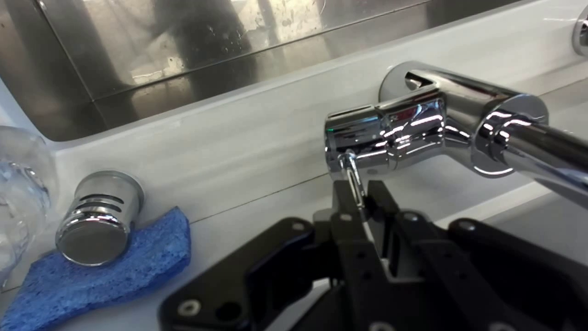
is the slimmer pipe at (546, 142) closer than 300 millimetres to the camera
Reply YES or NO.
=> YES
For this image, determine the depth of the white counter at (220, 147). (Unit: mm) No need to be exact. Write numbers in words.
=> two hundred sixty-two millimetres
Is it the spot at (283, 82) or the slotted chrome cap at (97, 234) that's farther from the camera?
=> the spot at (283, 82)
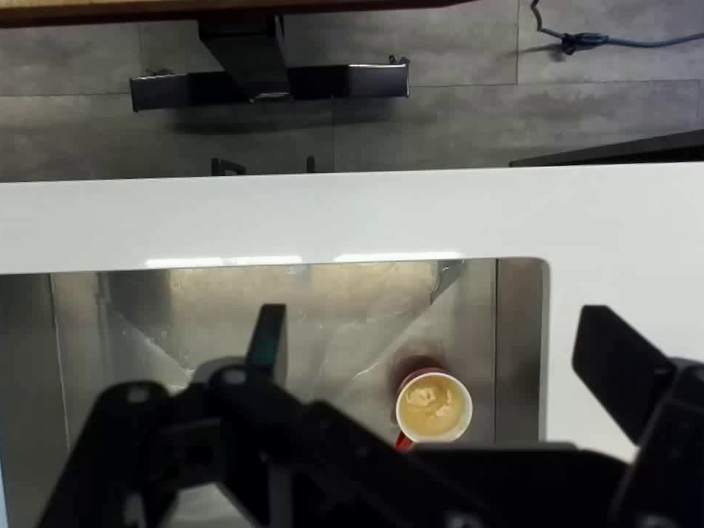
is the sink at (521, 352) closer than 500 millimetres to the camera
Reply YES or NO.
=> NO
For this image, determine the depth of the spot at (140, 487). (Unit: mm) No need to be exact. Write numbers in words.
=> eighty-five millimetres
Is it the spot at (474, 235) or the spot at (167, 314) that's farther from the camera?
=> the spot at (167, 314)
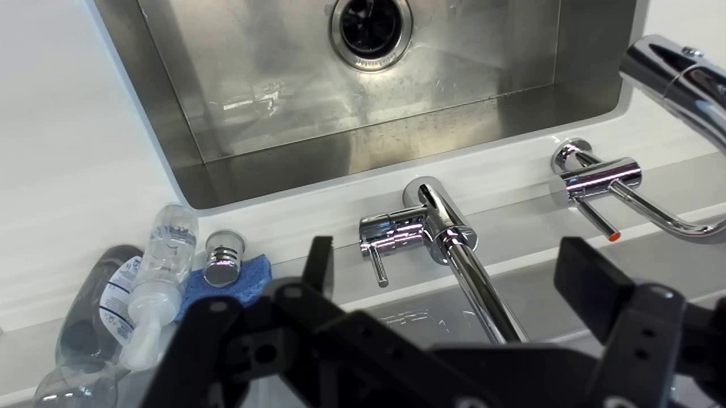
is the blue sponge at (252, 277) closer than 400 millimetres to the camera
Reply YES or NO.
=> NO
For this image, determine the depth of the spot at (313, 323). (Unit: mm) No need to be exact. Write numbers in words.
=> one hundred millimetres
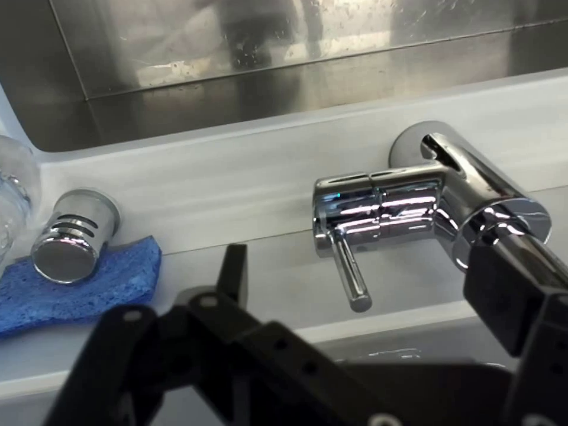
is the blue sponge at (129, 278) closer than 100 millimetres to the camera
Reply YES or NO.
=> NO
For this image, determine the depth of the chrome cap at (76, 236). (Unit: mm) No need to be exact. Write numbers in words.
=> two hundred sixty-five millimetres
